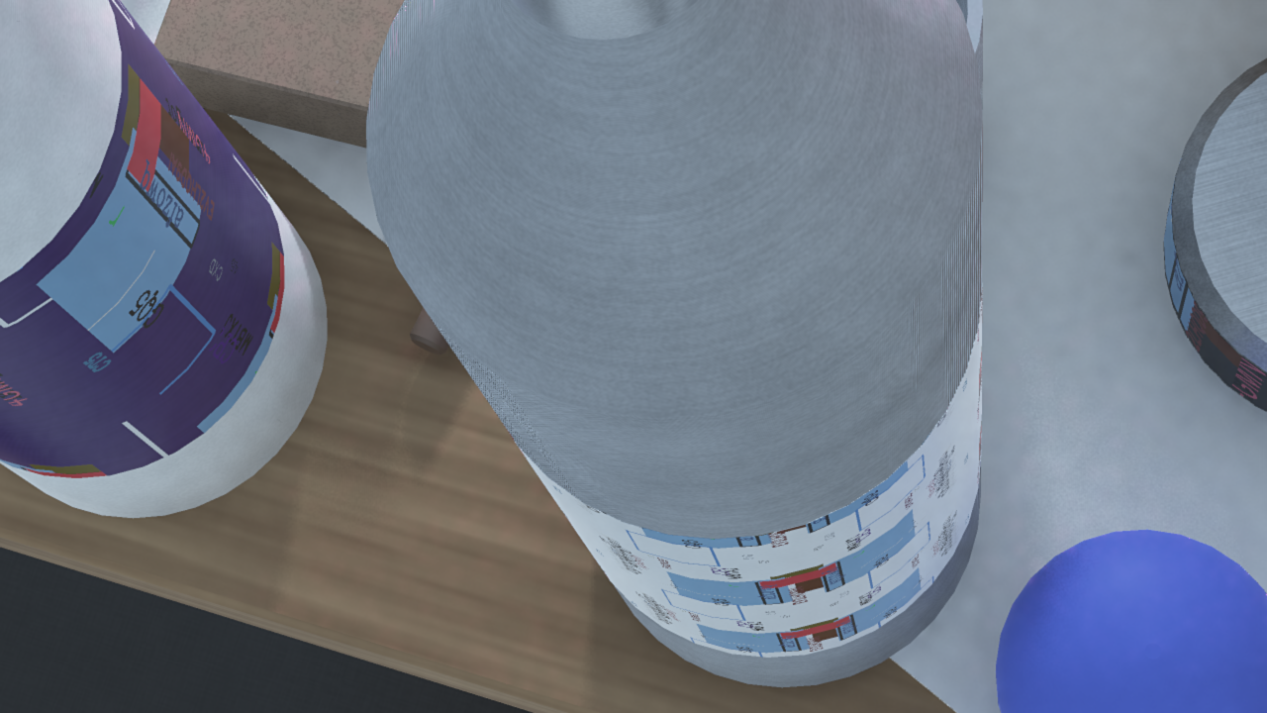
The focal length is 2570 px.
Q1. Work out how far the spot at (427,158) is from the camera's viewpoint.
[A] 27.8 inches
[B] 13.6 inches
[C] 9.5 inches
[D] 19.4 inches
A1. [B] 13.6 inches

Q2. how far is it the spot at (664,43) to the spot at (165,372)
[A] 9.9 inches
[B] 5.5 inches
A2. [A] 9.9 inches

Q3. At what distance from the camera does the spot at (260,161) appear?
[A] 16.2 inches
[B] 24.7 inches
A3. [B] 24.7 inches

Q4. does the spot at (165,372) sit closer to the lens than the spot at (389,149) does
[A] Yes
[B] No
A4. [B] No

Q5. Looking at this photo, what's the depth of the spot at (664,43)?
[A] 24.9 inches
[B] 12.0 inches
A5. [B] 12.0 inches

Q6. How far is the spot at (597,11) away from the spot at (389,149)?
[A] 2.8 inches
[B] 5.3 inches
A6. [A] 2.8 inches

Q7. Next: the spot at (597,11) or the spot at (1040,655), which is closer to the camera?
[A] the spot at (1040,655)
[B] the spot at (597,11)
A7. [B] the spot at (597,11)

